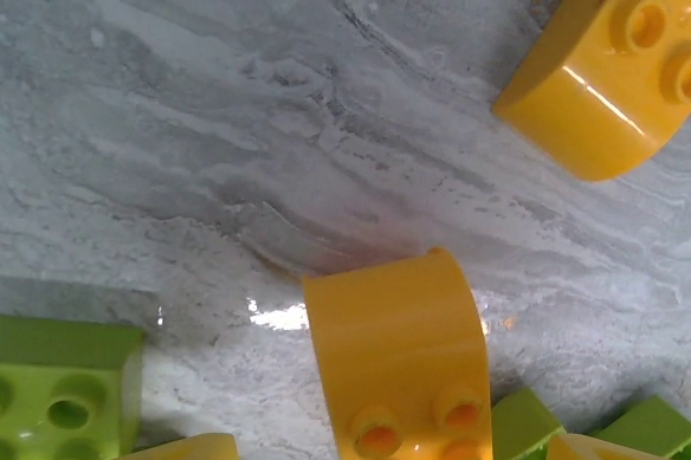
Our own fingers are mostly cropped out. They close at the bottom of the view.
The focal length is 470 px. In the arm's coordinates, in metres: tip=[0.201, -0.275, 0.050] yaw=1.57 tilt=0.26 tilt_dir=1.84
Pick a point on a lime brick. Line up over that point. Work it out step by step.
Lime brick: at (59, 403)
Going straight down, the gripper lands at: (390, 459)
Gap right in the image ≈ -0.065 m
Gap up in the image ≈ 0.011 m
Image right, in the arm's axes = (cos(yaw), sin(yaw)) = (cos(1.57), sin(1.57)) = (0.001, 1.000)
Image up, in the arm's axes = (-sin(yaw), cos(yaw)) = (-1.000, 0.001)
Move = gap right × image right + gap up × image up = -0.065 × (0.001, 1.000) + 0.011 × (-1.000, 0.001) = (-0.011, -0.065) m
Goal = tip + move = (0.201, -0.275) + (-0.011, -0.065) = (0.190, -0.340) m
Distance to move = √((-0.011)² + (-0.065)²) = 0.066 m
Lined up already (within 0.02 m)? 0.066 ≥ 0.02, so no
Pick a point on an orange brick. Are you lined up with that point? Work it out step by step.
Orange brick: at (402, 392)
Going straight down, the gripper lands at: (390, 459)
Gap right in the image ≈ 0.001 m
Gap up in the image ≈ 0.018 m
Image right, in the arm's axes = (cos(yaw), sin(yaw)) = (cos(1.57), sin(1.57)) = (0.001, 1.000)
Image up, in the arm's axes = (-sin(yaw), cos(yaw)) = (-1.000, 0.001)
Move = gap right × image right + gap up × image up = 0.001 × (0.001, 1.000) + 0.018 × (-1.000, 0.001) = (-0.018, 0.001) m
Goal = tip + move = (0.201, -0.275) + (-0.018, 0.001) = (0.183, -0.274) m
Distance to move = √((-0.018)² + 0.001²) = 0.018 m
Lined up (within 0.02 m)? 0.018 < 0.02, so yes
